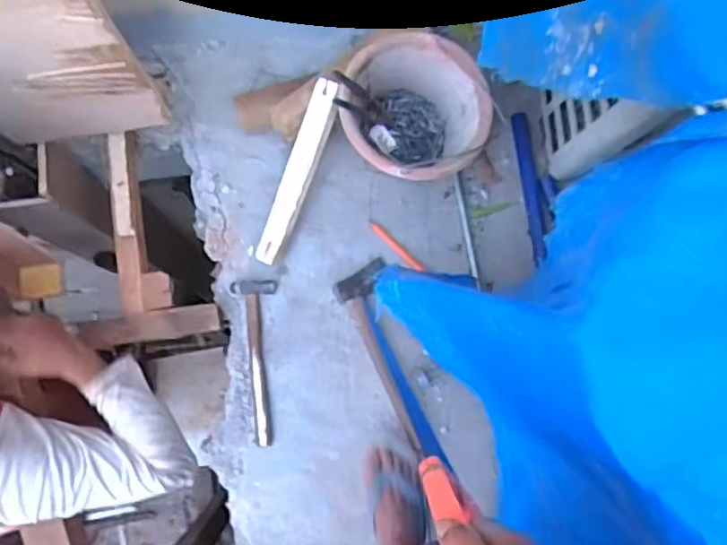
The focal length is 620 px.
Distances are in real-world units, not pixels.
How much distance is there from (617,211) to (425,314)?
323mm

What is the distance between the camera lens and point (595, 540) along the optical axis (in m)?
0.718

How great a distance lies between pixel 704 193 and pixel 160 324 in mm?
832

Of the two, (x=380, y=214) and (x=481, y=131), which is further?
(x=380, y=214)

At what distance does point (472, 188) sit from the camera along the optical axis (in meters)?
1.168

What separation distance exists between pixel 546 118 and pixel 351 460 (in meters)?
0.719

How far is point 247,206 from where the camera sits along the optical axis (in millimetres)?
1125

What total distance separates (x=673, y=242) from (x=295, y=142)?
0.669m

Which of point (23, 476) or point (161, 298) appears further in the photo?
point (161, 298)

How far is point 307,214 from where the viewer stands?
113.6 cm

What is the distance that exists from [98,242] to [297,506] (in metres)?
0.796

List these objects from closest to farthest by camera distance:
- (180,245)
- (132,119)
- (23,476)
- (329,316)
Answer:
(23,476) < (132,119) < (329,316) < (180,245)

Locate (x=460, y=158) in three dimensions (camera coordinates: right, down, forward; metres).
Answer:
(0.159, -0.187, 1.017)

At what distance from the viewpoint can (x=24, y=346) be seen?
84.5 cm

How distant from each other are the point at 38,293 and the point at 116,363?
239 millimetres

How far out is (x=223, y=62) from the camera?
44.87 inches

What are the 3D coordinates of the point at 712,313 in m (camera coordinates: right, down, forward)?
(0.299, 0.035, 0.532)

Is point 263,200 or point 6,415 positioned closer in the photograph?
point 6,415

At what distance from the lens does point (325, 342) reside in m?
1.121

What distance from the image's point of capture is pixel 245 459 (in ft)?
3.574

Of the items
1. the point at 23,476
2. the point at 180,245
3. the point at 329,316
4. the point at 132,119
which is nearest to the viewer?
the point at 23,476

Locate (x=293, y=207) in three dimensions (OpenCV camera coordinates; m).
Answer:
(-0.120, -0.112, 1.069)

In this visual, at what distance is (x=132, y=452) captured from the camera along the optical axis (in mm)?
904
